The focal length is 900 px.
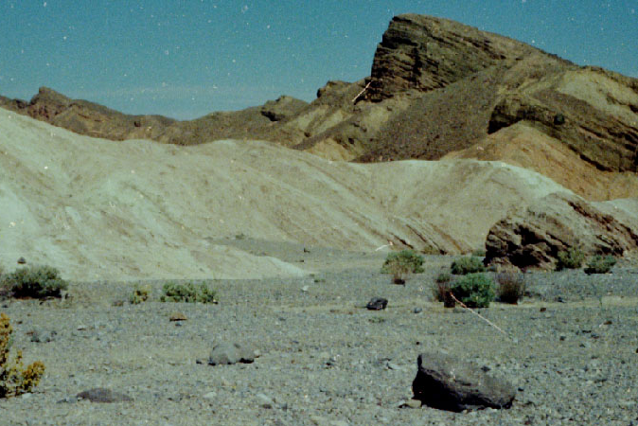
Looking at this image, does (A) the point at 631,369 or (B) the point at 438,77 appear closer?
(A) the point at 631,369

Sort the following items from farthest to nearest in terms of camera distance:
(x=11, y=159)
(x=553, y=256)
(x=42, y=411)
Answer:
(x=11, y=159) → (x=553, y=256) → (x=42, y=411)

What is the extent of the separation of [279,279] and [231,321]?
26.0 ft

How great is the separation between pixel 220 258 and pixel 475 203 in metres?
18.8

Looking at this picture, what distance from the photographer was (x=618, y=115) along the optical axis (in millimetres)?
50474

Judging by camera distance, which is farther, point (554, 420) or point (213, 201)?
point (213, 201)

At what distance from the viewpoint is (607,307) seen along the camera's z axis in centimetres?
1464

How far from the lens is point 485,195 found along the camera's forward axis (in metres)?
39.6

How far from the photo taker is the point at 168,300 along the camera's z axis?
15.5m

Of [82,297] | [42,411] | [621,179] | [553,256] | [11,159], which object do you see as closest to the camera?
[42,411]

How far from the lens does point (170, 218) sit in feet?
95.6

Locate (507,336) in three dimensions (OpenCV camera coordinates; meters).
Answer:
(2.35, 1.54, 11.79)

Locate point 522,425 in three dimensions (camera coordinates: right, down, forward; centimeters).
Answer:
(150, 157, 706)

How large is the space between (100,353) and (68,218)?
13.4m

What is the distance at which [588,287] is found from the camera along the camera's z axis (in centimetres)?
1737

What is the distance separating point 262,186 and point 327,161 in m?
7.59

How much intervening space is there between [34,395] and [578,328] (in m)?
7.42

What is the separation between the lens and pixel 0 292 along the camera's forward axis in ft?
51.7

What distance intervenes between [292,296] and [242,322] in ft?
13.4

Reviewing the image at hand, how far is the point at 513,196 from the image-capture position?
3979 cm

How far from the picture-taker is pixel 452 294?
15603mm

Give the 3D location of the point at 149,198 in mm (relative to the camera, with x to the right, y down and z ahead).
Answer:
(-5668, -482, 29677)
